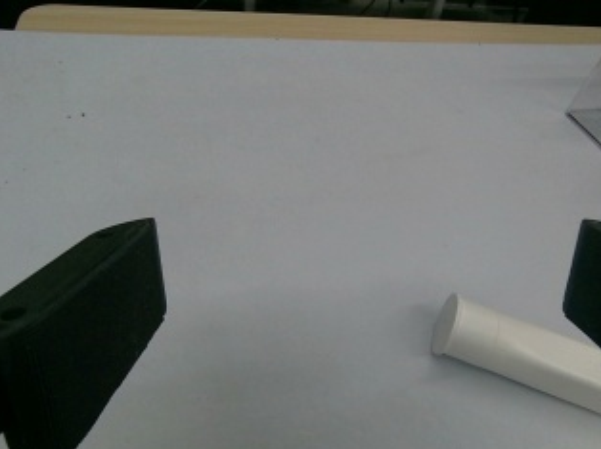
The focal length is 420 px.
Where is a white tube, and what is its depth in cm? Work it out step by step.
Location: (508, 346)
Endpoints: (541, 390), (562, 336)
Size in the image = √((562 − 541)² + (390 − 336)²) = 58 px
Actual size ≈ 2.4 cm
Distance from the camera = focal length × actual size / size in the image = 420 × 2.4 / 58 = 17.4 cm
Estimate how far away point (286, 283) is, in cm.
19.4
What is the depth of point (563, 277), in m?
0.223
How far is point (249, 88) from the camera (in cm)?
29.4
